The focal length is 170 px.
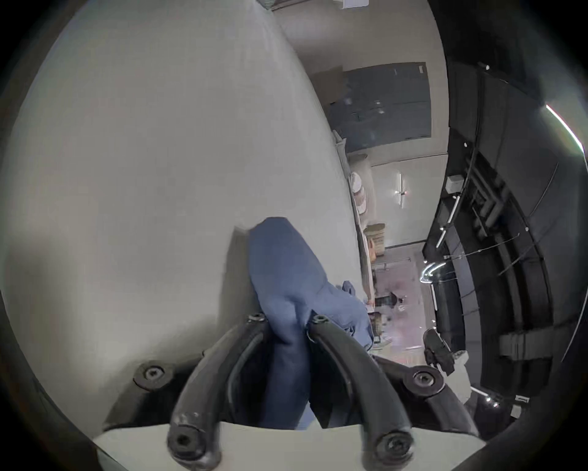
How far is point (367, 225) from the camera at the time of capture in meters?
4.682

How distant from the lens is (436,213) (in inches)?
154.14

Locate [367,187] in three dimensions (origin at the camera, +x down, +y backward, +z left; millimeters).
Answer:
(-989, -3307, -1516)

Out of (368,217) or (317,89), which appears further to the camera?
(368,217)

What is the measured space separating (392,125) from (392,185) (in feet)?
4.687

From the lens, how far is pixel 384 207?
3982mm

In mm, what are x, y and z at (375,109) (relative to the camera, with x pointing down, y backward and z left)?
(-2024, -2139, -1300)

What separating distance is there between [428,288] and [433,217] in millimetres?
2597

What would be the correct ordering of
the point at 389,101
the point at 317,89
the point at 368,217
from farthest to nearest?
the point at 368,217 → the point at 389,101 → the point at 317,89

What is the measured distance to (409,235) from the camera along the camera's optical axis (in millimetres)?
4867

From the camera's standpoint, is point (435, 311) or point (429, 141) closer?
point (429, 141)

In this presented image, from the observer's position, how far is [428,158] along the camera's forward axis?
263.8 cm

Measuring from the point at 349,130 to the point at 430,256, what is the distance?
202.48 inches

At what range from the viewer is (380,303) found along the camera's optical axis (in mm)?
6193

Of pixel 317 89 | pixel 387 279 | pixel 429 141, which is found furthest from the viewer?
pixel 387 279

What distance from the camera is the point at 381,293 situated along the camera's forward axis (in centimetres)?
637.8

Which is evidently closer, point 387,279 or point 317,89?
point 317,89

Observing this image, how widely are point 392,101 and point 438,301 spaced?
18.794ft

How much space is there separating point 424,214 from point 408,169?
1.852 metres

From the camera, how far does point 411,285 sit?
5.549 metres

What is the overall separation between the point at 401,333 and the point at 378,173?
18.747 feet

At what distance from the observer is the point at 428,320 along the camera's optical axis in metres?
4.323

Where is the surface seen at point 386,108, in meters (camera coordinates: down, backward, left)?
(-2.052, -2.073, -1.488)
